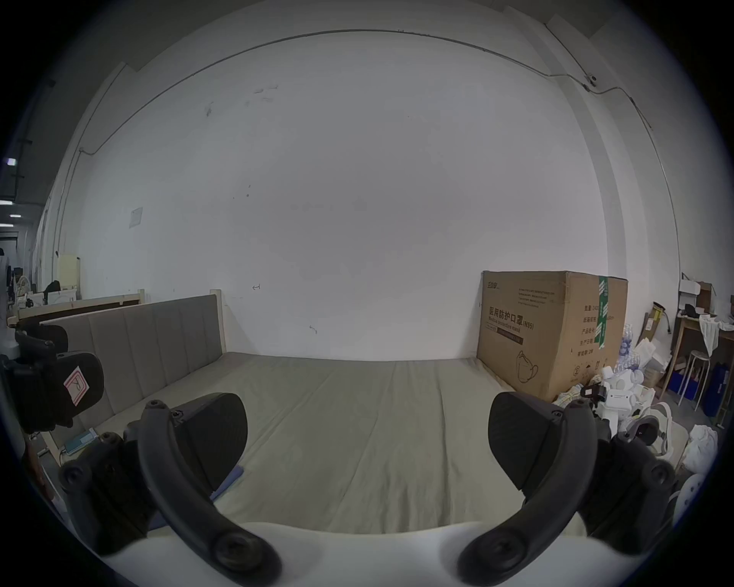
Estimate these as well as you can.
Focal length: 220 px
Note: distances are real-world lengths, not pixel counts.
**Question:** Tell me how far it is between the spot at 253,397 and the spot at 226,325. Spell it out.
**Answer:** sixty-six centimetres

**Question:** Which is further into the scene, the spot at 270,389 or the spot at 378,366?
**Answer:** the spot at 378,366

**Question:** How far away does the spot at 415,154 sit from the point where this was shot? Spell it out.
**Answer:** one hundred three centimetres

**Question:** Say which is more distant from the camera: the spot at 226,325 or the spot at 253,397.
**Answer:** the spot at 226,325

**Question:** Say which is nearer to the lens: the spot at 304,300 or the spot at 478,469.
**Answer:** the spot at 478,469

